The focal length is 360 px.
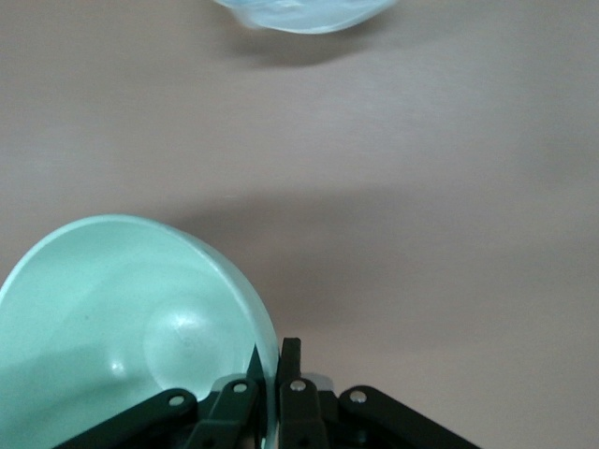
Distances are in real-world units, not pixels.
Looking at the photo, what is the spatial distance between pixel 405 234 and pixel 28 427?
248 millimetres

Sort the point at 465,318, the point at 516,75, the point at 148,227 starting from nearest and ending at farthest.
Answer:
the point at 148,227 < the point at 516,75 < the point at 465,318

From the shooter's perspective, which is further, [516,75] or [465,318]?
[465,318]

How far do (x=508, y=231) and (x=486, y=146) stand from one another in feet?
0.220

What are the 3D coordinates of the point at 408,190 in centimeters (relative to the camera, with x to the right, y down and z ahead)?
(8.0, -2.7, 27.2)

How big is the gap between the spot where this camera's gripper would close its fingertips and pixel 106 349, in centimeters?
9.7

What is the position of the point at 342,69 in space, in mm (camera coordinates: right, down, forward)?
(29, -111, 257)

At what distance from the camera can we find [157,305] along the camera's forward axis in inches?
7.76

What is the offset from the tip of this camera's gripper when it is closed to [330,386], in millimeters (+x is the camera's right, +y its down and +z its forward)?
(28, 34, 46)

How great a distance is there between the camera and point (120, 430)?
96 mm

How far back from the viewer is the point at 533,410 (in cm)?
29.1

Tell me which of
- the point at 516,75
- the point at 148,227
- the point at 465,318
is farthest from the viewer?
the point at 465,318

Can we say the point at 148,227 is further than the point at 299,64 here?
No

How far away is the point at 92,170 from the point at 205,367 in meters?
0.182

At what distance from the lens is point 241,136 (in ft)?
0.894

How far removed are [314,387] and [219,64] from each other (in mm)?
232

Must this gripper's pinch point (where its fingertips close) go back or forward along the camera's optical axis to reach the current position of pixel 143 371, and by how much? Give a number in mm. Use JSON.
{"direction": "forward", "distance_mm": 35}

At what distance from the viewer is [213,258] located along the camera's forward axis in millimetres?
139

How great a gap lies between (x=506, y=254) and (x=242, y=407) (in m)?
0.246

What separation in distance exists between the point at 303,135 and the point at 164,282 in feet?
0.478

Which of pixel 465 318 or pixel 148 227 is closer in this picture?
pixel 148 227

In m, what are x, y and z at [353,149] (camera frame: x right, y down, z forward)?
(0.038, -0.057, 0.269)

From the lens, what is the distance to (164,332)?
0.200 metres

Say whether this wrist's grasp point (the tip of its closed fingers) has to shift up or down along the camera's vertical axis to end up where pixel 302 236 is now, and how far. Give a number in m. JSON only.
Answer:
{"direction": "up", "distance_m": 0.052}

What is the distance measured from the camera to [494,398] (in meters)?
0.292

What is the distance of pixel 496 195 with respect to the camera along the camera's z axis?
10.56 inches

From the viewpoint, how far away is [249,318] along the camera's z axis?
0.442 feet
